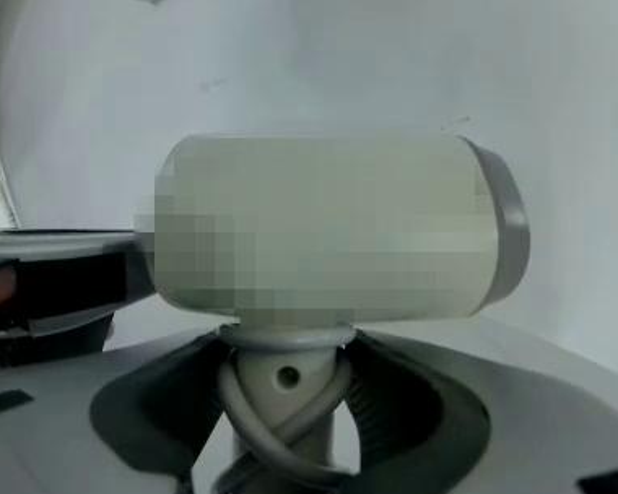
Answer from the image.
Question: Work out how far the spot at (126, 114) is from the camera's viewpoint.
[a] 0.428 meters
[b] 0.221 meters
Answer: a

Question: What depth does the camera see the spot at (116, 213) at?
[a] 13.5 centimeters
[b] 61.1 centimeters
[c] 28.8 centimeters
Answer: b

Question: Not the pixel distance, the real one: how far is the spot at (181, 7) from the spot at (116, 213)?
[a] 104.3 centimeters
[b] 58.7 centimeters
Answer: b

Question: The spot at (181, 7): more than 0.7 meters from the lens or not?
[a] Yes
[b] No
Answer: b

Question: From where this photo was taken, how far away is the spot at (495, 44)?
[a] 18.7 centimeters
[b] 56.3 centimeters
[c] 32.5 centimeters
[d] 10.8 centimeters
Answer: a

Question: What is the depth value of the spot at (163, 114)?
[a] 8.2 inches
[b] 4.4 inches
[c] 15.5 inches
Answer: c

